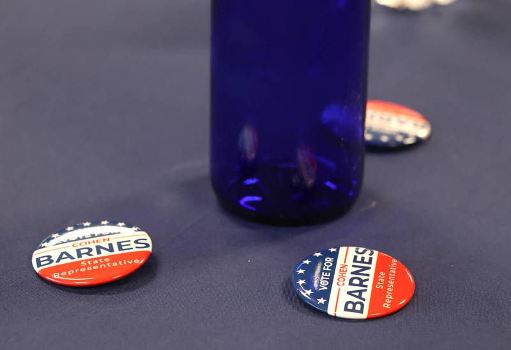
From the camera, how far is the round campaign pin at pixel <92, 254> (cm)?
Roughly 51cm.

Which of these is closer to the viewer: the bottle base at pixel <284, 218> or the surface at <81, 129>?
That would be the bottle base at pixel <284, 218>.

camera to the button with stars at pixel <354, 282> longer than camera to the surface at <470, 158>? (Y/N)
N

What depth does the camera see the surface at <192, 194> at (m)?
The camera is 0.59m from the surface at <192, 194>.

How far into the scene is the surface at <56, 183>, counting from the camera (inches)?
It's roughly 23in from the lens.

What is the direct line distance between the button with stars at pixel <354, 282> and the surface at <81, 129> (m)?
Close to 0.22m.

